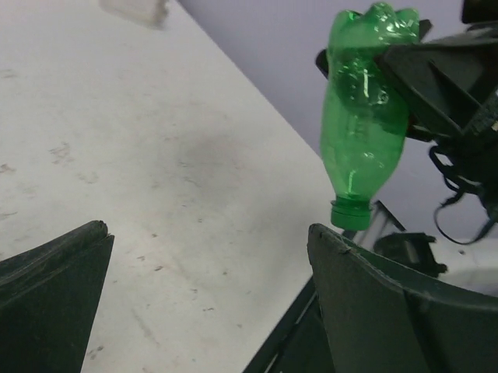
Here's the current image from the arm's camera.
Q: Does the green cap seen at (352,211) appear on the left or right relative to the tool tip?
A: right
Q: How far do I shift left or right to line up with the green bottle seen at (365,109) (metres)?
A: right: 0.105 m
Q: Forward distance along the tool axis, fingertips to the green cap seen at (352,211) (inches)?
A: 2.8 in
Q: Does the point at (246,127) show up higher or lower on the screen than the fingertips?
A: higher
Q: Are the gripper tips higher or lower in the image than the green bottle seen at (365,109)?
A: lower
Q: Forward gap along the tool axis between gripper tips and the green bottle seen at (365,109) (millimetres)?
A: 109 mm
